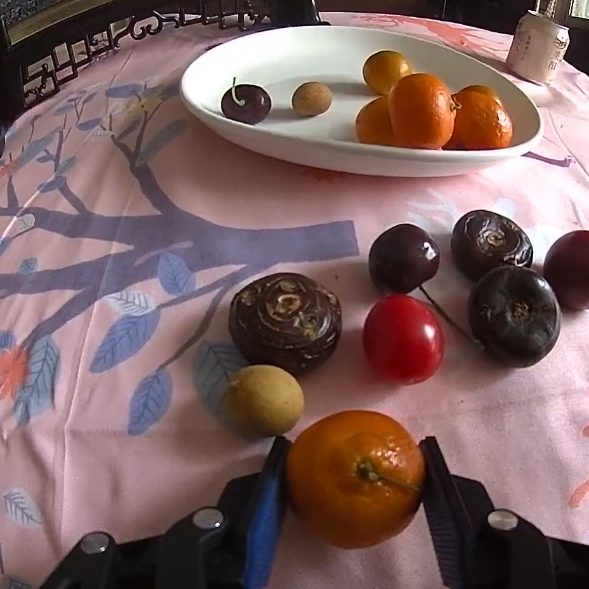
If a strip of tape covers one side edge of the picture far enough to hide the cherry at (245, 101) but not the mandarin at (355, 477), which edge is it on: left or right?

Left

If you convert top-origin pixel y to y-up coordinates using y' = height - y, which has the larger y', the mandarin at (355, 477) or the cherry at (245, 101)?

The cherry

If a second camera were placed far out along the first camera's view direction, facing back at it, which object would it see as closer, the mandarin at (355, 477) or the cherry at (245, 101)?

The cherry

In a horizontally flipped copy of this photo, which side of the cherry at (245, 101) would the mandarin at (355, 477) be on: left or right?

Left

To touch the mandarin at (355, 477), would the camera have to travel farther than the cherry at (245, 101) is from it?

No

